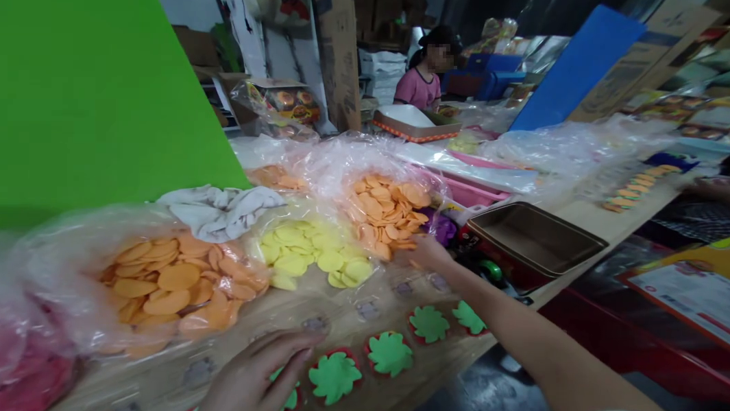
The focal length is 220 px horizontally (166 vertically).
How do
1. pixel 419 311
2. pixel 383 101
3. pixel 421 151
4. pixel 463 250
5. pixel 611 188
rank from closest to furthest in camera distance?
pixel 419 311
pixel 463 250
pixel 421 151
pixel 611 188
pixel 383 101

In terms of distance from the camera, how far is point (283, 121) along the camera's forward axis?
0.879 m

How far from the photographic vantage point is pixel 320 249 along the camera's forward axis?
1.612ft

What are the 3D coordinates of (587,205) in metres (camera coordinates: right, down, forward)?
(0.784, 0.001, 0.768)

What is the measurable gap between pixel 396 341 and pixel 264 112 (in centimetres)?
107.1

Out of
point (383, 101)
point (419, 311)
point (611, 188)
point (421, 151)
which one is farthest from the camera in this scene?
point (383, 101)

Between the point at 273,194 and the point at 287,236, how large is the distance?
147mm

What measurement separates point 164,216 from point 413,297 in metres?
0.497

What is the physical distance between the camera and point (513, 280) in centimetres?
42.6

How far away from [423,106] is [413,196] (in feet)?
4.422

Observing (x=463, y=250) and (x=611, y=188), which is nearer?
(x=463, y=250)

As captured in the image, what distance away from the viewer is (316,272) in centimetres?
46.3

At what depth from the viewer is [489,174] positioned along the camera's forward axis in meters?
0.564

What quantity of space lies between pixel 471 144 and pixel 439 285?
37.22 inches

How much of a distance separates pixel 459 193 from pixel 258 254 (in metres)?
0.515

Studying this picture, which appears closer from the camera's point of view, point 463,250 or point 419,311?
point 419,311

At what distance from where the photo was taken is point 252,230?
0.395 metres

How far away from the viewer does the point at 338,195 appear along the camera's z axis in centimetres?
48.5

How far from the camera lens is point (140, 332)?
13.20 inches

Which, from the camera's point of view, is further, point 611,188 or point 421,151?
point 611,188

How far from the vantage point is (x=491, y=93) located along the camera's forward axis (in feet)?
6.868

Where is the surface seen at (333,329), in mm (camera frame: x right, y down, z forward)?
(-55, 287, 362)

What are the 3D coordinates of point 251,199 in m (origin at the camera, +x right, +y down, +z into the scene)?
(-0.198, -0.013, 0.373)
